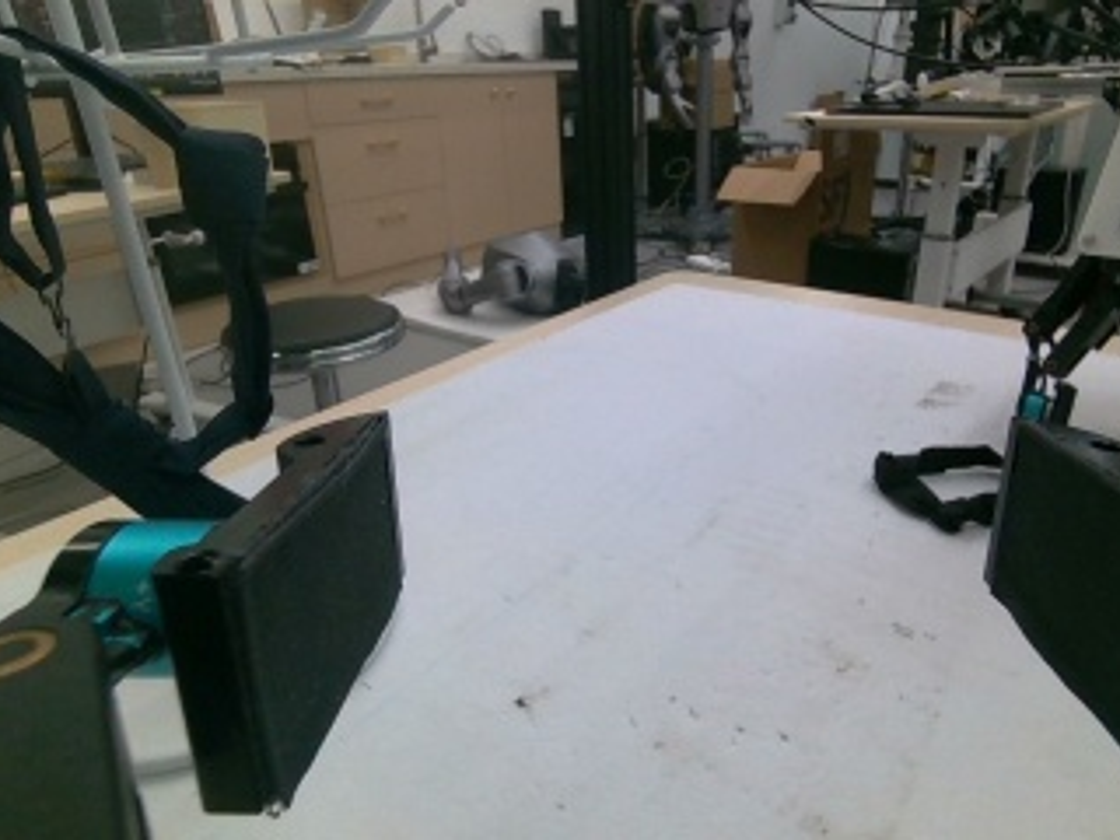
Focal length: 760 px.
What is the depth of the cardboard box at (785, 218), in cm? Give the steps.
Real size ≈ 25.7 cm
Opposite edges: (733, 218), (817, 218)
Apparent size = 817 - 733 = 84 px
Distance = focal length × real size / apparent size = 760 × 25.7 / 84 = 232.5 cm
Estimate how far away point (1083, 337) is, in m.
0.38
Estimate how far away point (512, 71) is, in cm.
326.3
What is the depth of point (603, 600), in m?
0.31
